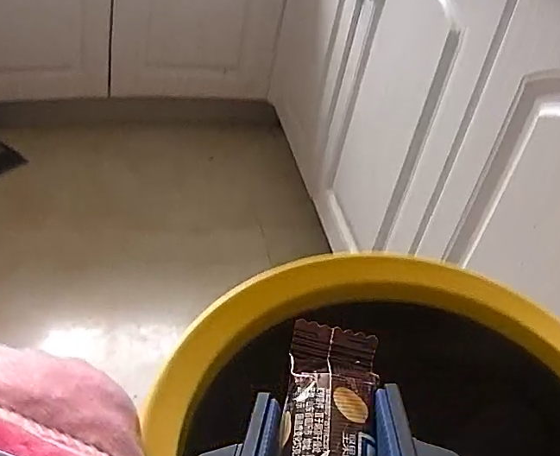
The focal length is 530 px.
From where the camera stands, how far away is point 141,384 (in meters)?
0.812

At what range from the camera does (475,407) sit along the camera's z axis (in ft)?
1.042

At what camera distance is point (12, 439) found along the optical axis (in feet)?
0.467

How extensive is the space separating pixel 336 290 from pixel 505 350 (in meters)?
0.113

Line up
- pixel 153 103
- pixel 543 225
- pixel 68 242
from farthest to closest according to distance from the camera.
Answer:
pixel 153 103 → pixel 68 242 → pixel 543 225

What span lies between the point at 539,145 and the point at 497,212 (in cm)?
8.7

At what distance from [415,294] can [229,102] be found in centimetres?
116.4

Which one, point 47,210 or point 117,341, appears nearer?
point 117,341

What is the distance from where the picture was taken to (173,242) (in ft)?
3.528

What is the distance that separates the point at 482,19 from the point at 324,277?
0.378 meters

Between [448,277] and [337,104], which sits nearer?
[448,277]

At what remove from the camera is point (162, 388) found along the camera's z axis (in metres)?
0.216

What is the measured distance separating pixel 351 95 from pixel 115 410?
2.521 ft

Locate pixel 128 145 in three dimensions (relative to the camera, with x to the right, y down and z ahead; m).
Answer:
(-0.387, -0.214, 1.313)

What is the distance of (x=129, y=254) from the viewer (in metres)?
1.027

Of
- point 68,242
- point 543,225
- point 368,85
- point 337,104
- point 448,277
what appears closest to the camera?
point 448,277

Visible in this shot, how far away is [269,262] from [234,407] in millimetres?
804

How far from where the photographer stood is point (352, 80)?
34.20 inches

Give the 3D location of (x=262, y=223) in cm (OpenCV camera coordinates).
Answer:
(-3.8, -1.1, 116.2)

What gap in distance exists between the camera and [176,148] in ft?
4.370

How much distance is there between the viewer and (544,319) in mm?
290

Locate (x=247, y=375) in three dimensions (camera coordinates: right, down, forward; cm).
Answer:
(-1.8, 7.6, 26.9)

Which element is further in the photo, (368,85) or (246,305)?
(368,85)
